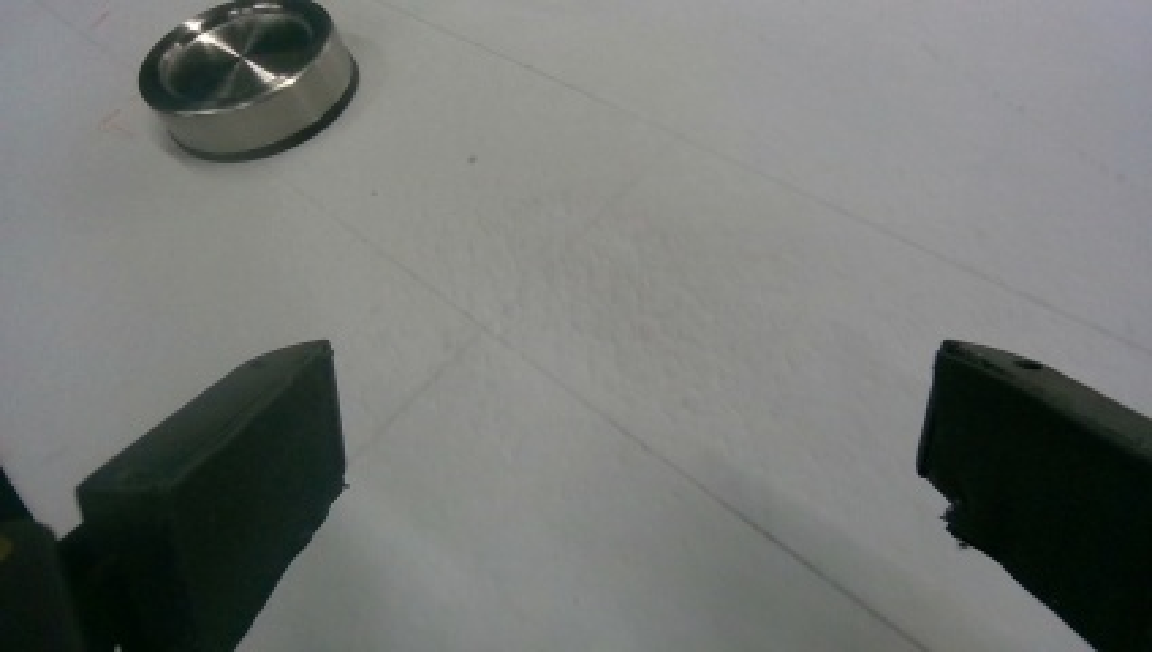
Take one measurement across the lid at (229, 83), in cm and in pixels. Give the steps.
True size ≈ 6.6 cm
Edge pixels: (158, 113), (338, 39)
Apparent size = √((338 - 158)² + (113 - 39)²) = 195 px
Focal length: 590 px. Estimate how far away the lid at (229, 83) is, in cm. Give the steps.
Depth = focal length · true size / apparent size = 590 · 6.6 / 195 = 20.0 cm
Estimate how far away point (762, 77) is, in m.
0.209
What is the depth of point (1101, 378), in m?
0.142
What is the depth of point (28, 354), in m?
0.173
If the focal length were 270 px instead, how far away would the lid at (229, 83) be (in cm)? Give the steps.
Depth = focal length · true size / apparent size = 270 · 6.6 / 195 = 9.1 cm
